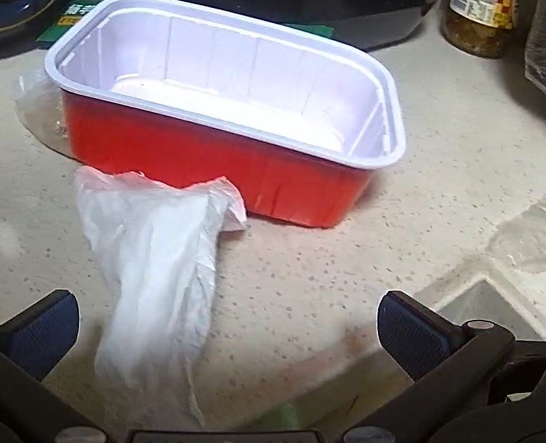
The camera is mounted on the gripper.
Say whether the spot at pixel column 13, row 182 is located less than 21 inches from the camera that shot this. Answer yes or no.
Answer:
yes
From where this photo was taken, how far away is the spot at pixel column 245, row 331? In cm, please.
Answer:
19.8 centimeters
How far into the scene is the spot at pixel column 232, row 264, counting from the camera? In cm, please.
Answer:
22.2 centimeters
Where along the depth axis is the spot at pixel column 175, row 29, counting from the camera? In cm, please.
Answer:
26.6 centimeters
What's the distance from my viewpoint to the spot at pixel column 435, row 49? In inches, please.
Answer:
16.5 inches
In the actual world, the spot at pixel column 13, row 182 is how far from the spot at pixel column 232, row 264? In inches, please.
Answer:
5.4 inches
